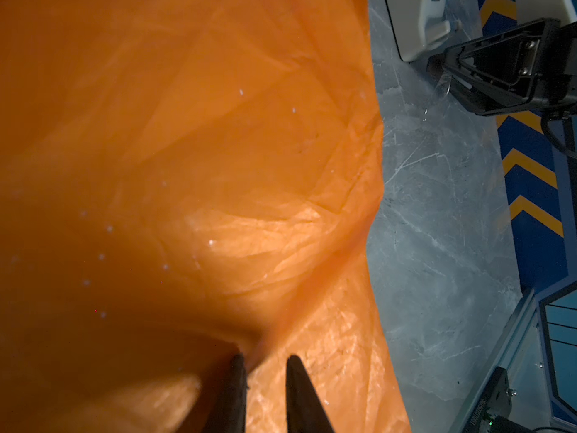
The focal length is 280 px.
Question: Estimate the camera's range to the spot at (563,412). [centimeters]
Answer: About 63.3 centimeters.

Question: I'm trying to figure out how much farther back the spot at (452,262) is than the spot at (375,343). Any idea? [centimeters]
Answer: The spot at (452,262) sits 22.9 centimeters further back.

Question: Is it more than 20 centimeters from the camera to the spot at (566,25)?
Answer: yes

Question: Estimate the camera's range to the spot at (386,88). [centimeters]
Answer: Its depth is about 28.9 centimeters.

